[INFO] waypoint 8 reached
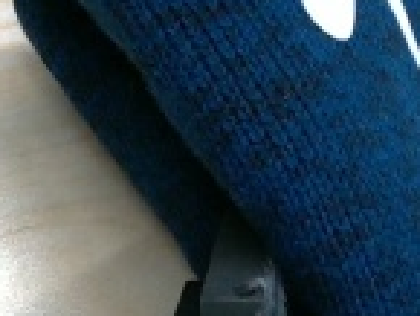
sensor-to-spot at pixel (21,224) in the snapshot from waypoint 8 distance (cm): 12
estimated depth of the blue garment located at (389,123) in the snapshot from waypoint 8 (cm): 8
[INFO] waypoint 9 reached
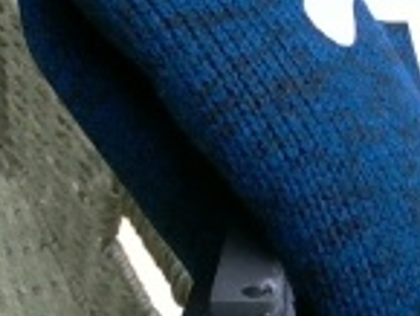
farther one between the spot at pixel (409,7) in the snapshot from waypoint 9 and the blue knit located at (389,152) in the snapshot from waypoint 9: spot at pixel (409,7) in the snapshot from waypoint 9
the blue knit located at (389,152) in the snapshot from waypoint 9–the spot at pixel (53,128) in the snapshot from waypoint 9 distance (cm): 24
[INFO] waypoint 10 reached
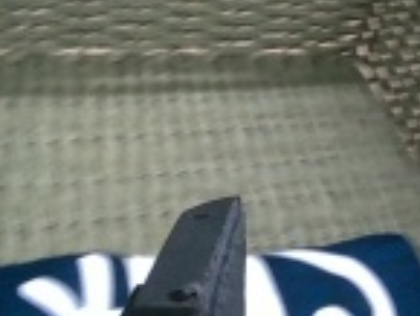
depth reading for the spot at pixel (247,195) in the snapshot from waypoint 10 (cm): 33
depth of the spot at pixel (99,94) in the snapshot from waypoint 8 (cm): 10
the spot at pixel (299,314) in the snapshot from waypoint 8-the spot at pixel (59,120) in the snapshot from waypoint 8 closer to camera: spot at pixel (299,314) in the snapshot from waypoint 8
